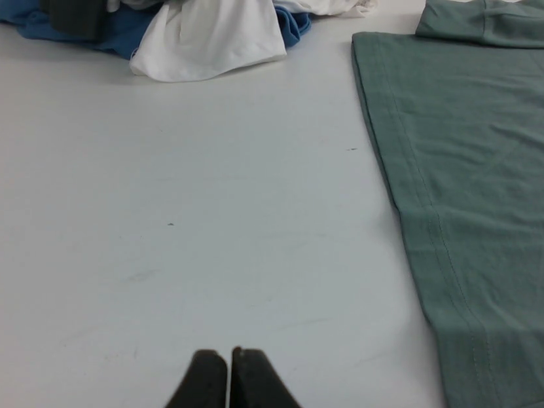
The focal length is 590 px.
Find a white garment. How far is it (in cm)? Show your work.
Position in the image: (211, 37)
Opposite edges: (141, 40), (282, 40)
Size in pixels = 282 - 141 = 141 px
True size: about 12.9 cm
Depth = focal length * true size / size in pixels = 590 * 12.9 / 141 = 54.0 cm
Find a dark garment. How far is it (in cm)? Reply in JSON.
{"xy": [499, 122], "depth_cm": 42.2}
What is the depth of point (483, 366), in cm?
26.8
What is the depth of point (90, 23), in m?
0.59
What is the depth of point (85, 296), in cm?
33.3
